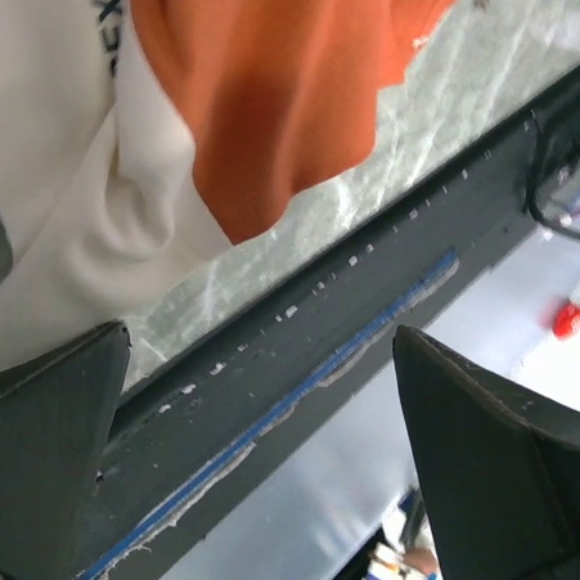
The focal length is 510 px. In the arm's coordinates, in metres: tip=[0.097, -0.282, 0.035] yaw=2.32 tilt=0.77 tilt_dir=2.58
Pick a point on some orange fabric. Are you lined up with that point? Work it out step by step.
Orange fabric: at (271, 55)
Where the gripper would land if it went straight down: (199, 286)
Error right in the image ~ 0.017 m
Error up in the image ~ 0.073 m
Image right, in the arm's axes = (cos(yaw), sin(yaw)) = (cos(2.32), sin(2.32)) = (-0.681, 0.732)
Image up, in the arm's axes = (-sin(yaw), cos(yaw)) = (-0.732, -0.681)
Move = error right * image right + error up * image up = 0.017 * (-0.681, 0.732) + 0.073 * (-0.732, -0.681) = (-0.065, -0.037) m
New position = tip + move = (0.097, -0.282) + (-0.065, -0.037) = (0.032, -0.319) m
Length of the move = sqrt((-0.065)**2 + (-0.037)**2) = 0.075 m
Lined up (within 0.02 m)? 0.075 >= 0.02, so no
